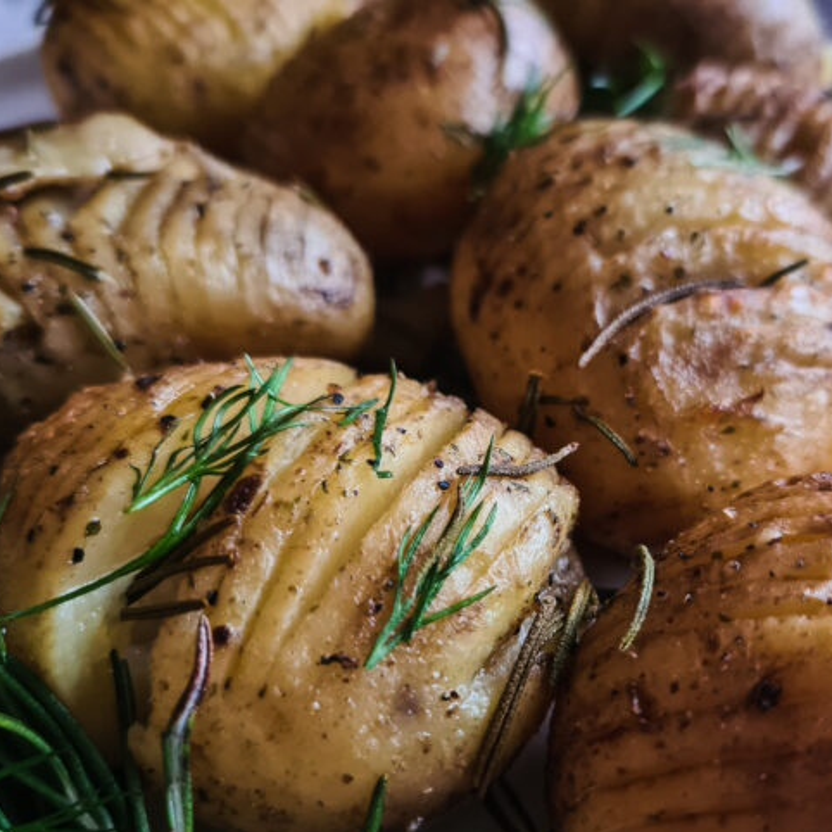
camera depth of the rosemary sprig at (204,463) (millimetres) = 154
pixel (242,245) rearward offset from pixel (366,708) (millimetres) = 41
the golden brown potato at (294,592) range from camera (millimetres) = 151
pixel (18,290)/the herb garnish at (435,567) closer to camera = herb garnish at (435,567)
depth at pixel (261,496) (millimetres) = 154
